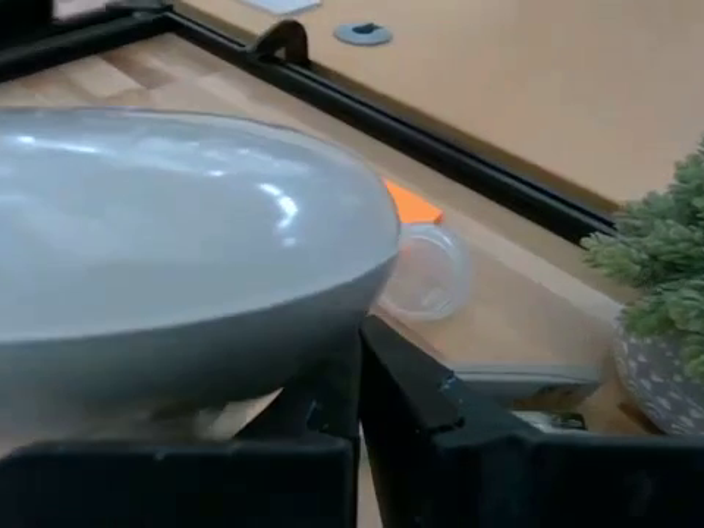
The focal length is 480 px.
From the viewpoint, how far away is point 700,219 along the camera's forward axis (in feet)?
0.668

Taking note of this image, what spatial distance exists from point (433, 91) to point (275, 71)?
0.164 metres

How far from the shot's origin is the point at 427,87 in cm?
50.8

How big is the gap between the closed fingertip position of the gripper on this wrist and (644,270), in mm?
160

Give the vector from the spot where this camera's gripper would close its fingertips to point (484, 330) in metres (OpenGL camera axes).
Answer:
(0.074, -0.020, -0.174)

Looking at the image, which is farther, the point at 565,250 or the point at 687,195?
the point at 565,250

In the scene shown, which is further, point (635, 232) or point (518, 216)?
point (518, 216)

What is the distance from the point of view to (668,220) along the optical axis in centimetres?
21.2

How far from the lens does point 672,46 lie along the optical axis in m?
0.631

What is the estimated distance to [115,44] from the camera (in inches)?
20.42

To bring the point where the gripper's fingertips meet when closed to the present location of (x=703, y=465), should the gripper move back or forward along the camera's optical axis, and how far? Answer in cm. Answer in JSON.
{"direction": "back", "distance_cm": 7.3}

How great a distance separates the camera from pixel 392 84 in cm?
50.5

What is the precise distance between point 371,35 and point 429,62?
0.089 m

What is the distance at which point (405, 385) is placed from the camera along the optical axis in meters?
0.073

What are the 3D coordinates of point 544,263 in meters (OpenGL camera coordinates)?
(0.127, 0.001, -0.328)

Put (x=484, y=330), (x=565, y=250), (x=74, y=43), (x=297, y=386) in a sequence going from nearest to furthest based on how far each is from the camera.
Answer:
(x=297, y=386)
(x=484, y=330)
(x=565, y=250)
(x=74, y=43)

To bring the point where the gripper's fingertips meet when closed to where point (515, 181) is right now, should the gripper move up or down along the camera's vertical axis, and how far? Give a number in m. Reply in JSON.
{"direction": "up", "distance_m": 0.080}

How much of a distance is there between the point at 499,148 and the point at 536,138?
4.2 centimetres

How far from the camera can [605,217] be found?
1.100 ft

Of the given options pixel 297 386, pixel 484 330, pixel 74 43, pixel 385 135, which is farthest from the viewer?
pixel 74 43

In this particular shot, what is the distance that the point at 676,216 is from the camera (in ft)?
0.699

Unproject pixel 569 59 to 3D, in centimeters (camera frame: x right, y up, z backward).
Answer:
(25.6, 24.2, -58.3)

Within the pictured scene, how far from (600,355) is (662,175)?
0.226m

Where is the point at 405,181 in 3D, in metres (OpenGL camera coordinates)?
(0.041, 0.065, -0.381)

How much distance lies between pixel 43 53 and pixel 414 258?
0.460 m

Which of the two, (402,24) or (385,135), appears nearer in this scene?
(385,135)

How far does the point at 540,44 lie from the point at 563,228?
0.374 metres
